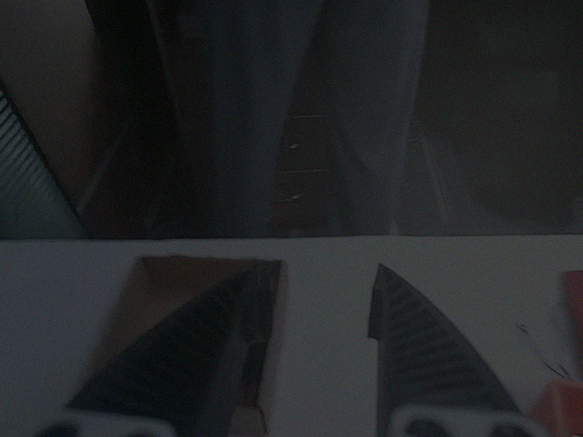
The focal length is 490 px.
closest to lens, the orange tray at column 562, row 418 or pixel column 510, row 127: The orange tray at column 562, row 418
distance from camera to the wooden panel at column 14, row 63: 104 cm
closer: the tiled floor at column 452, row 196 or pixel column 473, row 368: Pixel column 473, row 368
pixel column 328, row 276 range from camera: 52 cm
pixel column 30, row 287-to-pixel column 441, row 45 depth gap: 116 cm
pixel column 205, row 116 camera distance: 120 cm
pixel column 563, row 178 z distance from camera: 129 cm
